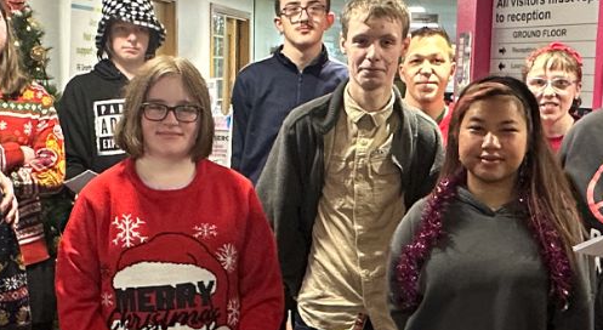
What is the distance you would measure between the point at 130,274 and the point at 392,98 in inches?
34.8

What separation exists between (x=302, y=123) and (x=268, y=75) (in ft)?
2.75

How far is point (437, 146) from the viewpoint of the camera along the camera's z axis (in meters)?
2.07

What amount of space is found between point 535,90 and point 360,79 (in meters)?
0.88

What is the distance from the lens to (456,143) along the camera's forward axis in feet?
5.55

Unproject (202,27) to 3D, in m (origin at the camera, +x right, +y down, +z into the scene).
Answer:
(-1.26, -1.72, 9.53)

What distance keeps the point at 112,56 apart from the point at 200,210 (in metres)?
1.31

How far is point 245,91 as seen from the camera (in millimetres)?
2912

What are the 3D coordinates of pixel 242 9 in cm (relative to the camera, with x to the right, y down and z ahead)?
(-89, -225, 1109)

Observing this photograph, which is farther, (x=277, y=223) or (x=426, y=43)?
(x=426, y=43)

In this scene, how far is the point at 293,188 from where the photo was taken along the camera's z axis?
2060 millimetres

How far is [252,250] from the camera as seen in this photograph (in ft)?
5.58

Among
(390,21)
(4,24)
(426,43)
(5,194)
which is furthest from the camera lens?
(426,43)

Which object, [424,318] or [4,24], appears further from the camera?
[4,24]

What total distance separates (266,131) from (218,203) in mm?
1172

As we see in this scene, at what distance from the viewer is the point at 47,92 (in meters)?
2.67

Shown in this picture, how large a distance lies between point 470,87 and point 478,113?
80mm

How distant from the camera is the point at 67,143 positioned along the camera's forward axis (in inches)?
108

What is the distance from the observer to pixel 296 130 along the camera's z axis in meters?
2.07

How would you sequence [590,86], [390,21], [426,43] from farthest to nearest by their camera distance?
[590,86]
[426,43]
[390,21]

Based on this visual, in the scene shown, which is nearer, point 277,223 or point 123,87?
point 277,223

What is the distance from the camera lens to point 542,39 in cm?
419

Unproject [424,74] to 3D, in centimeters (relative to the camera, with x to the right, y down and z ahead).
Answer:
(42, -31, 274)
